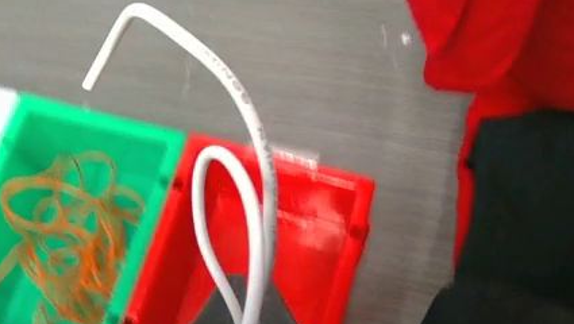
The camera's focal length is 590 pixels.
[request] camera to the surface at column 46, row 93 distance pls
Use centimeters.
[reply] 47.6 cm.
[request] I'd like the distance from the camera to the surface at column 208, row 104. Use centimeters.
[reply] 46.5 cm.
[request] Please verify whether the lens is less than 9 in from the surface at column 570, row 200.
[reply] Nope.
